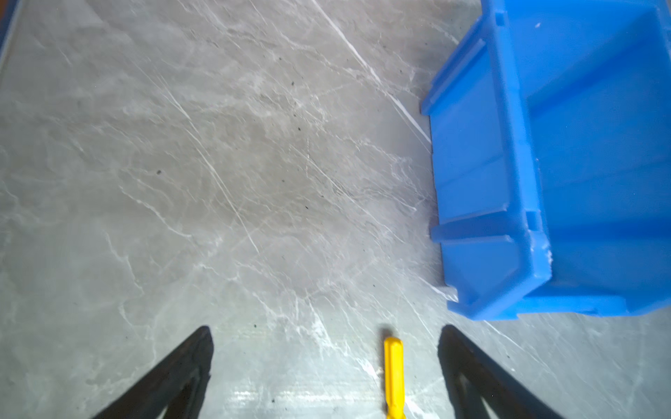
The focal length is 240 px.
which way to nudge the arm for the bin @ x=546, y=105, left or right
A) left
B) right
B
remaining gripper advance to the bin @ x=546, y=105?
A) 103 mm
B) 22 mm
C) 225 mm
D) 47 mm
C
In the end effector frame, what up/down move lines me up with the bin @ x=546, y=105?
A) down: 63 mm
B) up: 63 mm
B
